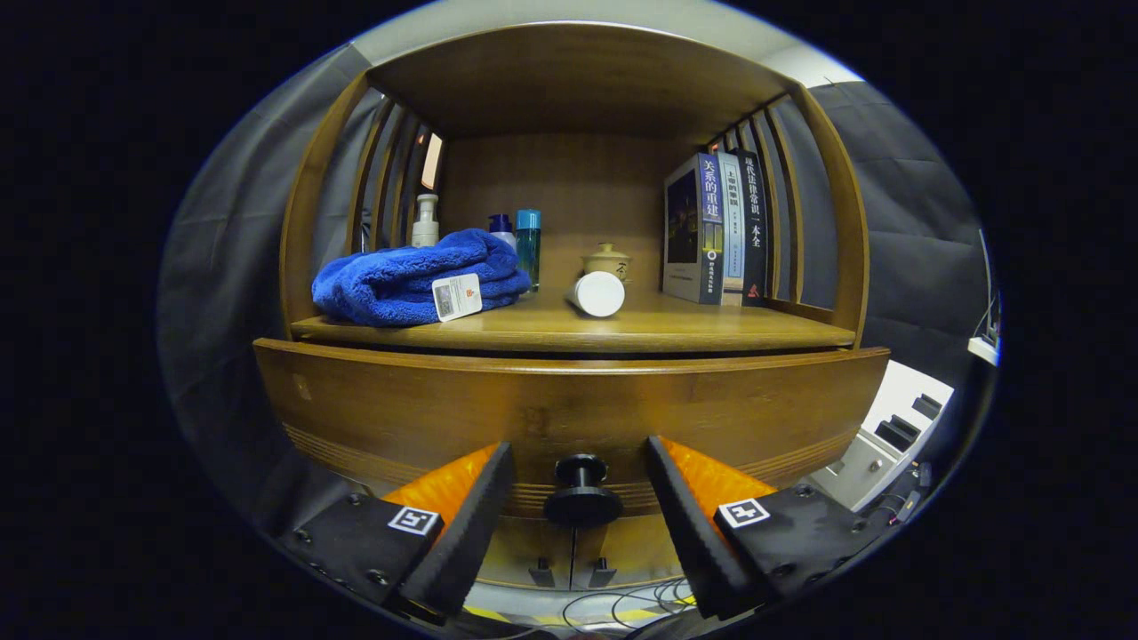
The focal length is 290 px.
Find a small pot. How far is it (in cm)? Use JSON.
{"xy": [606, 260], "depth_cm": 44.0}
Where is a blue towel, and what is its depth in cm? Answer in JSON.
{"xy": [373, 285], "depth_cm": 15.9}
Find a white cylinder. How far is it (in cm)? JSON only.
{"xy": [594, 294], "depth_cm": 23.5}
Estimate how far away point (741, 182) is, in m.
0.318
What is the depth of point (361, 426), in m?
0.148
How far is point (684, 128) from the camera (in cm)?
40.8
